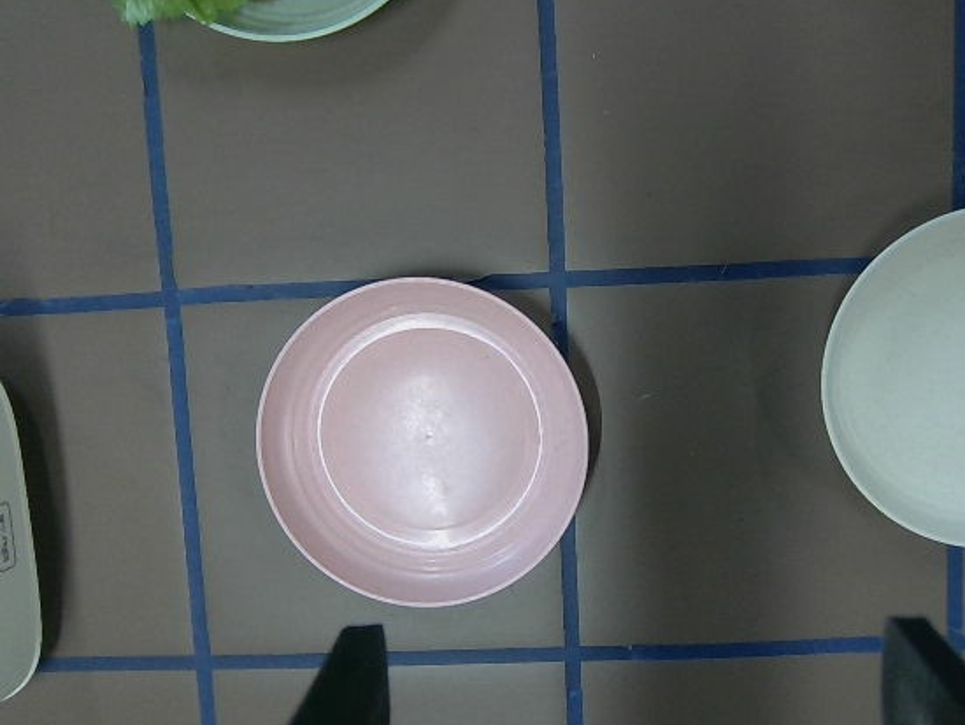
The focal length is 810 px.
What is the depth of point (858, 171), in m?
0.489
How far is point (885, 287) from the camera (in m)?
0.480
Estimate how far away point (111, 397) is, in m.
0.520
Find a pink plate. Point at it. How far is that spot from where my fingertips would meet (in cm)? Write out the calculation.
Where the fingertips would meet: pixel (629, 639), depth ≈ 16.0 cm
Pink plate: pixel (423, 432), depth ≈ 51.3 cm
Ahead = object depth - fingertip depth = 51.3 - 16.0 = 35.3 cm
Right of the fingertips ≈ -10.2 cm
Down from the fingertips ≈ -0.4 cm
Total distance = √(ahead² + right² + down²) = √(35.3² + (-10.2)² + (-0.4)²) = 36.7 cm
